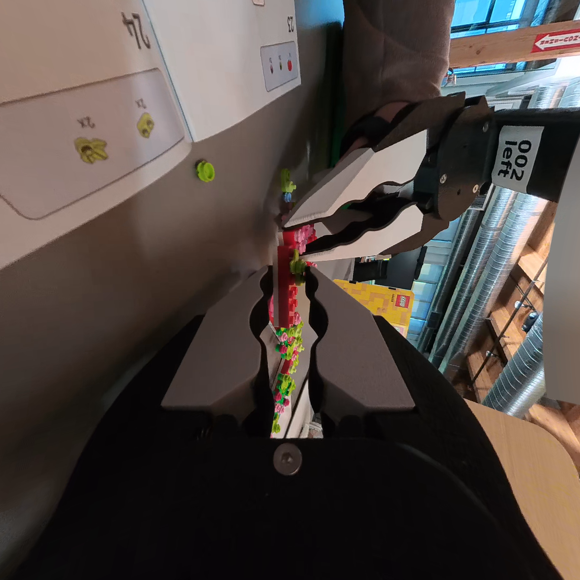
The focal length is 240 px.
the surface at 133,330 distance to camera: 8 cm
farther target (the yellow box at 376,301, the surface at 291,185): the yellow box at 376,301
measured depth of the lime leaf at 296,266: 13 cm
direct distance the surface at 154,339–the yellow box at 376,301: 39 cm
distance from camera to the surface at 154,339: 9 cm
